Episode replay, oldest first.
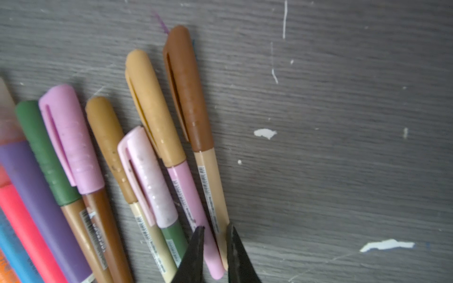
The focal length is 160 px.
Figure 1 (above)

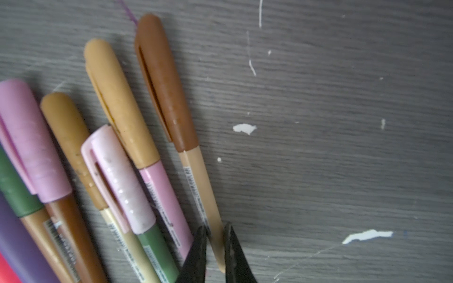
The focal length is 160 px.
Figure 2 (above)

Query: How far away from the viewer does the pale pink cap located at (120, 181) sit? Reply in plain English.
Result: 8.3cm or so.
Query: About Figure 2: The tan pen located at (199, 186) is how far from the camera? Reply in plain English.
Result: Roughly 8.4cm from the viewpoint.
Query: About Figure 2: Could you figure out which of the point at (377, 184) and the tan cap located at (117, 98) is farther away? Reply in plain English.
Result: The point at (377, 184).
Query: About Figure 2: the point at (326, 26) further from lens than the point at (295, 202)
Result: No
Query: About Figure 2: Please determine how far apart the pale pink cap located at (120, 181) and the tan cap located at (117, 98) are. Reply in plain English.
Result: approx 4.0cm
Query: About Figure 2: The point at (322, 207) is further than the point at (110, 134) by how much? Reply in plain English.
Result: Around 2.2cm deeper.
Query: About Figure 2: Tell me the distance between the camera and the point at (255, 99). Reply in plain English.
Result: 8.7cm, roughly.
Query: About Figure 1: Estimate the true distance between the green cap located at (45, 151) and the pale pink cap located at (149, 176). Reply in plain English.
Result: About 6.1cm.
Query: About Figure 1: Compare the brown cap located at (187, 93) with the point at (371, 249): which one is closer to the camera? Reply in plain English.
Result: It looks like the brown cap located at (187, 93) is nearer.
